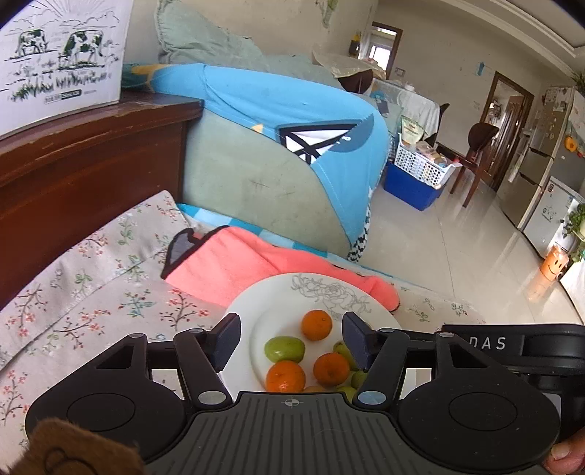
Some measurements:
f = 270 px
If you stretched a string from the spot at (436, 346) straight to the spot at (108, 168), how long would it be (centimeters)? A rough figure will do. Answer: 36 centimeters.
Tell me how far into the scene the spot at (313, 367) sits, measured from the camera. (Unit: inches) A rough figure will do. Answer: 9 inches.
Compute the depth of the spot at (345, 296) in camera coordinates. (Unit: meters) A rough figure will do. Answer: 0.32 meters.
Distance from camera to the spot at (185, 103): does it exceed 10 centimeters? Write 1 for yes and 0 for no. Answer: 1
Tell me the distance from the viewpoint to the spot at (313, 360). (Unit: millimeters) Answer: 252 millimeters.
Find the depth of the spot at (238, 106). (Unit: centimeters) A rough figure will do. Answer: 36 centimeters.
